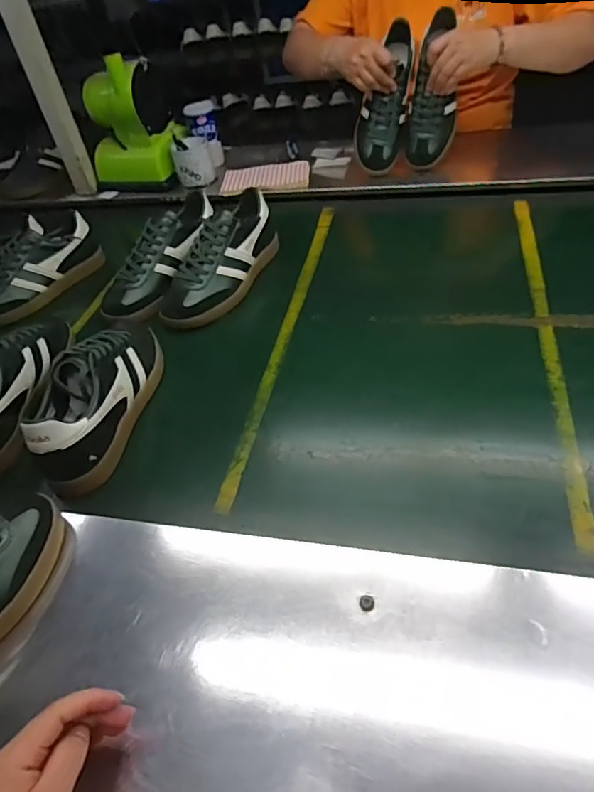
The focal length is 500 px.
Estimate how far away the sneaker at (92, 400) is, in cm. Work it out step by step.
Opposite edges: (146, 325), (54, 492)
Real span across the line of sight ≈ 23.2 cm
Apparent span = √((146 − 54)² + (492 − 325)²) = 191 px
Depth = focal length × real span ÷ apparent span = 500 × 23.2 ÷ 191 = 60.7 cm
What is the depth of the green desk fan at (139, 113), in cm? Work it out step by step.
Opposite edges: (118, 52), (118, 189)
Real span across the line of sight ≈ 28.5 cm
Apparent span = 189 − 52 = 137 px
Depth = focal length × real span ÷ apparent span = 500 × 28.5 ÷ 137 = 104.0 cm
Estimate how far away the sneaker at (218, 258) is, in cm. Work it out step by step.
Opposite edges: (262, 193), (166, 325)
Real span across the line of sight ≈ 26.5 cm
Apparent span = √((262 − 166)² + (325 − 193)²) = 163 px
Depth = focal length × real span ÷ apparent span = 500 × 26.5 ÷ 163 = 81.3 cm
